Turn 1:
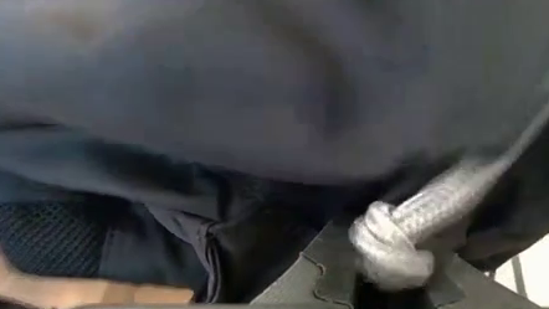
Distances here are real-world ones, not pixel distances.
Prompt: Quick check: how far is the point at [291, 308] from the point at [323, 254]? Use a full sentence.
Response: The estimated distance from the point at [323, 254] to the point at [291, 308] is 1.6 in.

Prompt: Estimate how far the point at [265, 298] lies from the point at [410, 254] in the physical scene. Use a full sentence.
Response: The 3D distance between the point at [410, 254] and the point at [265, 298] comes to 1.1 in.

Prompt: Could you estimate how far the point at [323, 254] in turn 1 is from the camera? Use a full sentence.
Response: The point at [323, 254] in turn 1 has a depth from the camera of 2.9 in.

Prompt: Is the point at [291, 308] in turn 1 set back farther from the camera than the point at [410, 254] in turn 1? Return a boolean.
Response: False

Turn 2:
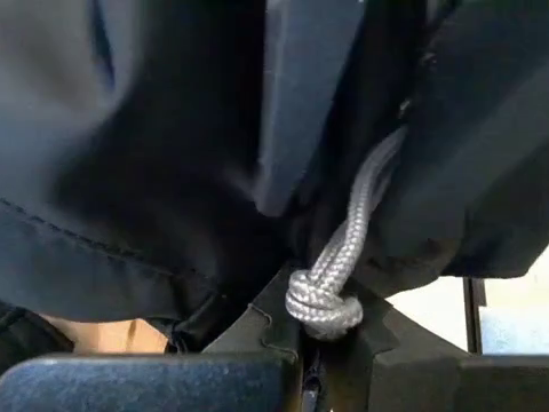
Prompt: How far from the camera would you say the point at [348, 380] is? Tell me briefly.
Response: The point at [348, 380] sits 2.7 in from the camera.

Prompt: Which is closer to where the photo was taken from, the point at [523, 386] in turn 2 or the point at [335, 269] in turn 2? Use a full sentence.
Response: Out of the point at [523, 386] in turn 2 and the point at [335, 269] in turn 2, closest to the camera is the point at [523, 386] in turn 2.

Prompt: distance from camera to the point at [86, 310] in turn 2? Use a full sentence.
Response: The camera sees the point at [86, 310] in turn 2 at a depth of 4.2 in.

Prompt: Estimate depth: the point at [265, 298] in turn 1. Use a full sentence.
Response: The camera depth at the point at [265, 298] in turn 1 is 2.3 in.

